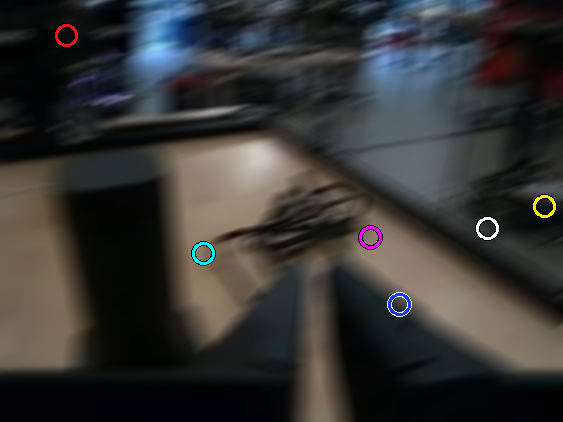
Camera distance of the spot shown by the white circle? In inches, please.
95.6 inches.
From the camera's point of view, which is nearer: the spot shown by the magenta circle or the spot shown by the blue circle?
The spot shown by the blue circle.
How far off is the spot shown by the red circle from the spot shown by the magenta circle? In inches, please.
15.6 inches.
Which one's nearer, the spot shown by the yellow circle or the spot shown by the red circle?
The spot shown by the red circle.
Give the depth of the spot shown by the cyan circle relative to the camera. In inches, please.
17.2 inches.
